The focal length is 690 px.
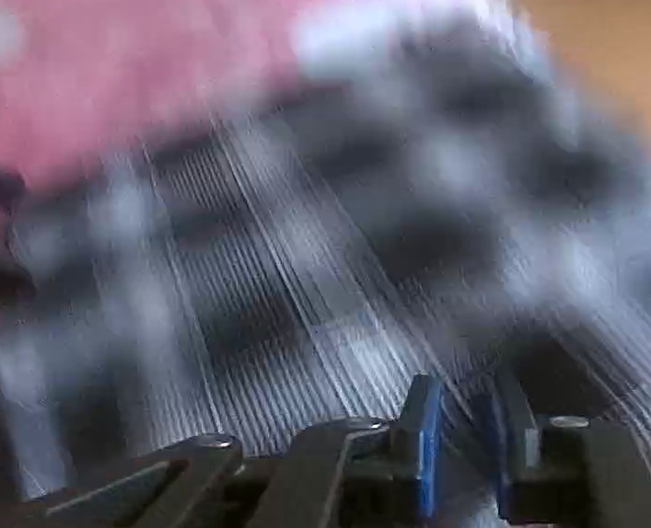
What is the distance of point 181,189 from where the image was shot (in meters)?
0.272

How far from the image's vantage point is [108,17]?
52.5 cm

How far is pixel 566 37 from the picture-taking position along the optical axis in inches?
54.88

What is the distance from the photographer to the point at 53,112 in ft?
1.366

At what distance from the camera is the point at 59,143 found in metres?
0.387

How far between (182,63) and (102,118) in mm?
64

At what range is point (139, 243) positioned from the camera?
257 millimetres

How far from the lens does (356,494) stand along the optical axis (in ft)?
0.288

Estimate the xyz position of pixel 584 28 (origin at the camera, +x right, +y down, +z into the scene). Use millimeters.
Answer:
(568, -534, 1406)

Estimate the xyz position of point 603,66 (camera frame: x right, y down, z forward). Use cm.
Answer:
(55.8, -40.8, 128.4)

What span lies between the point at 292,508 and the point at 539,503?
0.112 feet

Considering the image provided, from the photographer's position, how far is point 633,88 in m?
1.218

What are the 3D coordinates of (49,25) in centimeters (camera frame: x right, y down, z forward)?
(-25.6, -20.7, 55.8)

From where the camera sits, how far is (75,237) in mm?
269
